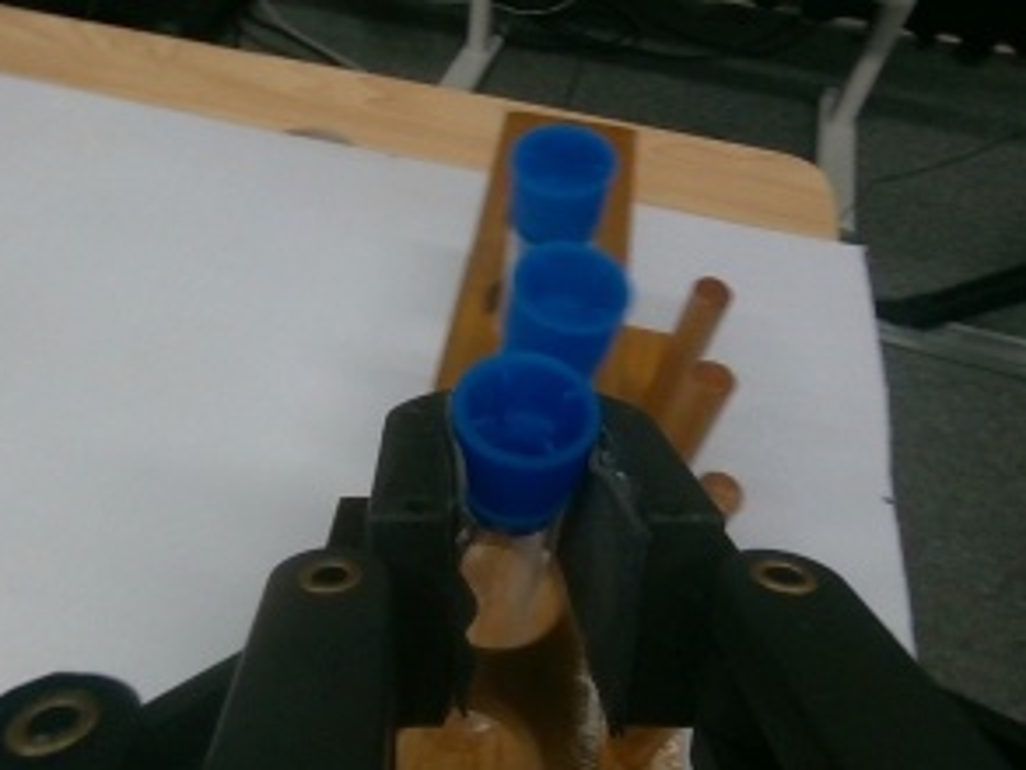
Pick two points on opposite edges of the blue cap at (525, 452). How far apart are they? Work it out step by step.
Actual size ≈ 2.0 cm
Edge pixels: (525, 355), (525, 530)
Apparent size = 530 - 355 = 175 px
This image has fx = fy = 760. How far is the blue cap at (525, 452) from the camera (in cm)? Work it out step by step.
Distance from the camera = focal length · actual size / apparent size = 760 · 2.0 / 175 = 8.7 cm
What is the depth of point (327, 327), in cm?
26.7
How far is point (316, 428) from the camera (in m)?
0.240
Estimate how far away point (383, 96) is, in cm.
40.0
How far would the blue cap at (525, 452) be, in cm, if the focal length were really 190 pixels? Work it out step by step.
Distance from the camera = focal length · actual size / apparent size = 190 · 2.0 / 175 = 2.2 cm
